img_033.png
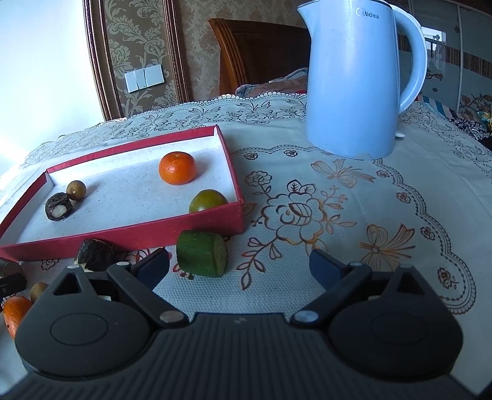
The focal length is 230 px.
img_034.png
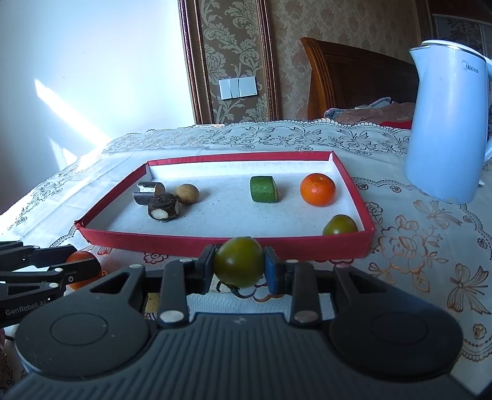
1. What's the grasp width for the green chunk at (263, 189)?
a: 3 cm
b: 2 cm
a
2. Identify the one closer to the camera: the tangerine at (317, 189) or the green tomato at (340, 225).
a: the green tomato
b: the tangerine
a
